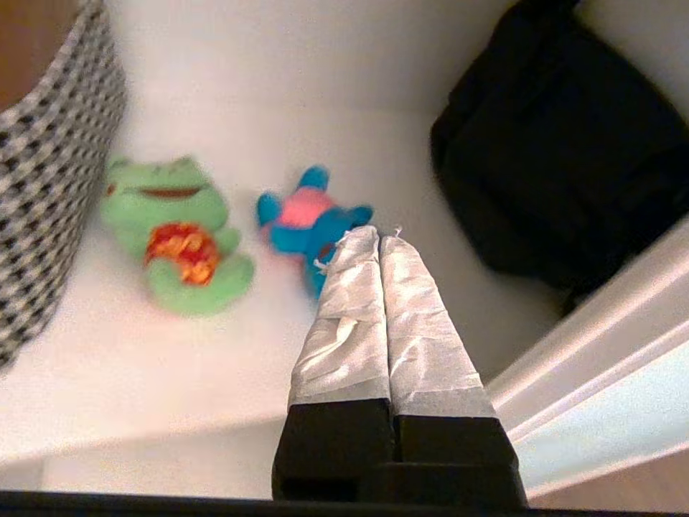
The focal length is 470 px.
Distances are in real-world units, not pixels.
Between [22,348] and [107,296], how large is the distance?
0.09 meters

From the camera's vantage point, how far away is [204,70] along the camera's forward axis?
686mm

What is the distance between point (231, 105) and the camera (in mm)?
741

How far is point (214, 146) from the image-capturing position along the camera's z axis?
68.4 cm

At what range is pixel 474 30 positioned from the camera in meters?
0.75

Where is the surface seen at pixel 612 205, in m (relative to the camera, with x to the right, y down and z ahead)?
(0.307, -0.061, 0.545)

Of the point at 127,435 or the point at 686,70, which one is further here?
the point at 686,70

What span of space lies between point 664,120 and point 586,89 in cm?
10.4

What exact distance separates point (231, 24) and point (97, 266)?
38.0cm

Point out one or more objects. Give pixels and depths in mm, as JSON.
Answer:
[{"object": "blue plush toy", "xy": [308, 222], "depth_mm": 520}, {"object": "black bag", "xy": [560, 151], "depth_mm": 601}, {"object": "green frog plush", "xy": [179, 233], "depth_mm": 466}]

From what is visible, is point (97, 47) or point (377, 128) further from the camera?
point (377, 128)

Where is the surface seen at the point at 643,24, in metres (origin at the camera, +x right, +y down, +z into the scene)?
(0.359, -0.281, 0.574)

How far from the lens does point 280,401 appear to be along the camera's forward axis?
1.421 ft

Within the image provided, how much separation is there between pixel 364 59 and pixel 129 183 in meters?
0.43

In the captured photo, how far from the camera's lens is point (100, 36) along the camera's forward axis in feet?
1.66

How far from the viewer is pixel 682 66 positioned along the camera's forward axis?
0.54 metres

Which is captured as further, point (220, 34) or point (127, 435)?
point (220, 34)

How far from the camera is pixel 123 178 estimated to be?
1.591 feet
